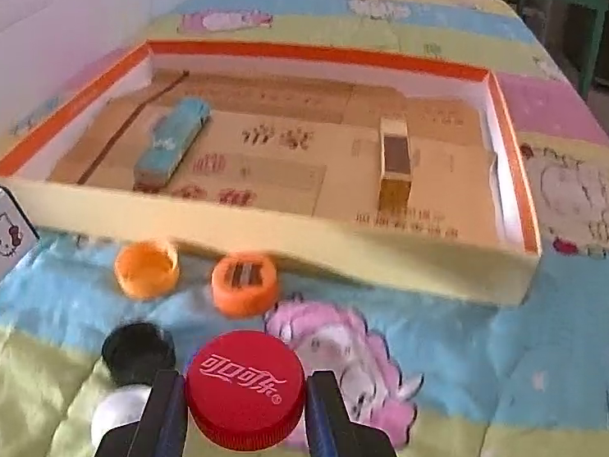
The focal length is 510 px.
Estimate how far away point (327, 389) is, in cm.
11.2
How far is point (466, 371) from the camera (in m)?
0.194
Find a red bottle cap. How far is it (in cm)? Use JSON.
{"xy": [242, 382], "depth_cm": 11.9}
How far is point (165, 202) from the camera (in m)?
0.236
